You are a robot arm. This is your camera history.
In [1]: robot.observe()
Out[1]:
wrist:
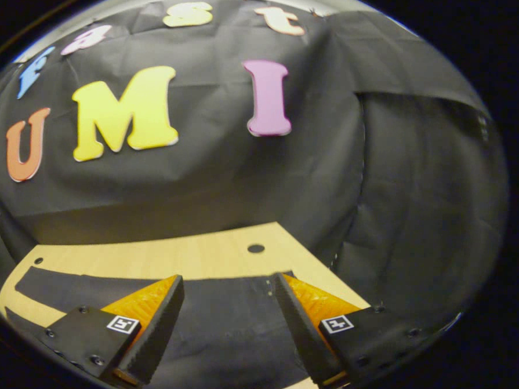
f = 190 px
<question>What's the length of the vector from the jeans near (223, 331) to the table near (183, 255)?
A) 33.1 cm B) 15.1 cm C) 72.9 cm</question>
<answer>A) 33.1 cm</answer>
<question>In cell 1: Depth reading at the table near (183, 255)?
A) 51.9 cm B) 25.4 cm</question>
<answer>A) 51.9 cm</answer>
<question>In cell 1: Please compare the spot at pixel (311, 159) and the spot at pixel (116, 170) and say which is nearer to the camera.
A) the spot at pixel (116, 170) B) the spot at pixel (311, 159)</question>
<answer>A) the spot at pixel (116, 170)</answer>
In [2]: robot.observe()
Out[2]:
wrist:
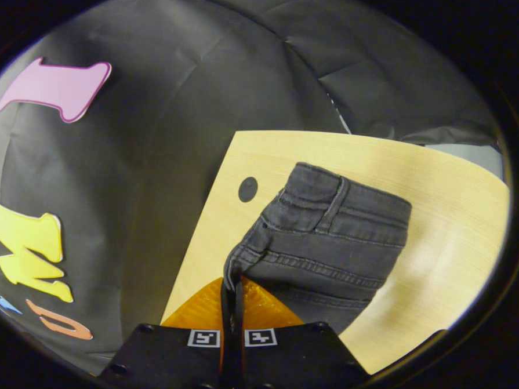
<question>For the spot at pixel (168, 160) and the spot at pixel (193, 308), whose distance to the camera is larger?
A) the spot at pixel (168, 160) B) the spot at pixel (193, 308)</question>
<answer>A) the spot at pixel (168, 160)</answer>
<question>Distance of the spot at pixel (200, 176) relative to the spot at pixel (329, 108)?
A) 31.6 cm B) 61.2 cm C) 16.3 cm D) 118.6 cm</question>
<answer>B) 61.2 cm</answer>
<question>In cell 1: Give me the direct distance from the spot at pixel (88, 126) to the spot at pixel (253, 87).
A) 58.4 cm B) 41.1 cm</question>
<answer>A) 58.4 cm</answer>
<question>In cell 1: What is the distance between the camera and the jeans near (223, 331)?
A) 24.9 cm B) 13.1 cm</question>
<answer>A) 24.9 cm</answer>
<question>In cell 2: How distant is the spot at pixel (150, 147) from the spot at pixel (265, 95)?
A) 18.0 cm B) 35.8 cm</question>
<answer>B) 35.8 cm</answer>
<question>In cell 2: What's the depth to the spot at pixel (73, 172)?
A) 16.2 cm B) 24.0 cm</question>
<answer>B) 24.0 cm</answer>
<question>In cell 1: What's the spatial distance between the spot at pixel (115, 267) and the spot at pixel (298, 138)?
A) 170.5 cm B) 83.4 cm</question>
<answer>B) 83.4 cm</answer>
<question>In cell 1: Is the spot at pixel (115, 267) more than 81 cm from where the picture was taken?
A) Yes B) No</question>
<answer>B) No</answer>
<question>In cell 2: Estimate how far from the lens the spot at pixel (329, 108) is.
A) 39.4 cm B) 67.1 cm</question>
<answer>B) 67.1 cm</answer>
